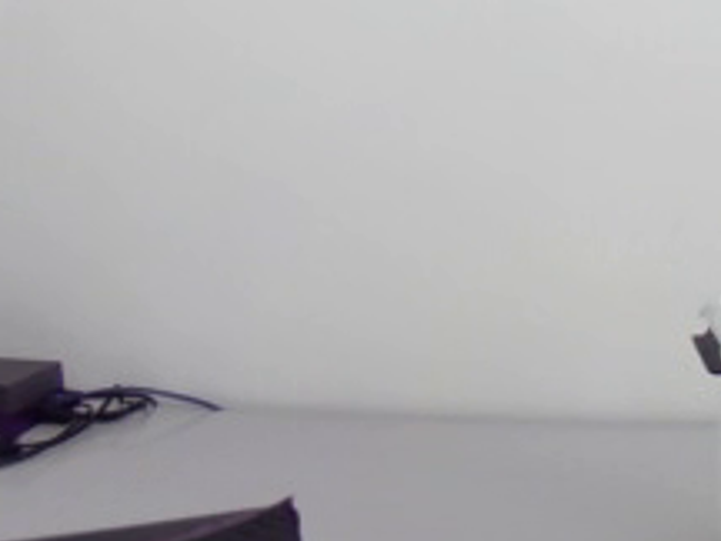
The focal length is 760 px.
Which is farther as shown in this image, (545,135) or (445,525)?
(545,135)

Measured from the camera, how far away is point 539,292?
30.34 inches

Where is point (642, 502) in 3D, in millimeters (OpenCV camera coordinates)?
(222, 187, 557)

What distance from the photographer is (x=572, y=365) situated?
2.535 ft

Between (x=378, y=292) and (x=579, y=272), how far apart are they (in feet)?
0.696

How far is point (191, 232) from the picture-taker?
84.2cm

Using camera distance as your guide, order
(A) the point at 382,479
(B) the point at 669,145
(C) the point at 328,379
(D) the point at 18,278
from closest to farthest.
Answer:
(A) the point at 382,479 < (B) the point at 669,145 < (C) the point at 328,379 < (D) the point at 18,278

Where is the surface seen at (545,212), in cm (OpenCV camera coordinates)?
(18.8, -6.1, 75.9)

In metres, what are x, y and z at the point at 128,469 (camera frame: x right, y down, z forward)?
(-0.222, 0.177, 0.666)

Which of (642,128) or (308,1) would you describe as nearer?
(642,128)

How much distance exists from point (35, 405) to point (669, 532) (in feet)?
2.178

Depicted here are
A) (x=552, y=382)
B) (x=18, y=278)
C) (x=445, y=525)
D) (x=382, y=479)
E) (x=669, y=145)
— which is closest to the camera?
(x=445, y=525)

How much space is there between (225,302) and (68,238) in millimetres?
222

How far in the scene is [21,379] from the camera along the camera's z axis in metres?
0.773

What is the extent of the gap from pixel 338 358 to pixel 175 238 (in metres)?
0.231

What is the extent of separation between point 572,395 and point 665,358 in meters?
0.109

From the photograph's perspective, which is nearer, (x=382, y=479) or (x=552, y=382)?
(x=382, y=479)

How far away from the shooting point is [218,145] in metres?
0.824

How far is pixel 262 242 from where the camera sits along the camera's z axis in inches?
32.54

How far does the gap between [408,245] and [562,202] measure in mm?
166

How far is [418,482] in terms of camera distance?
62.3cm

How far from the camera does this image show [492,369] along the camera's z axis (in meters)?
0.791

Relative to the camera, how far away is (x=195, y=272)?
84.7cm
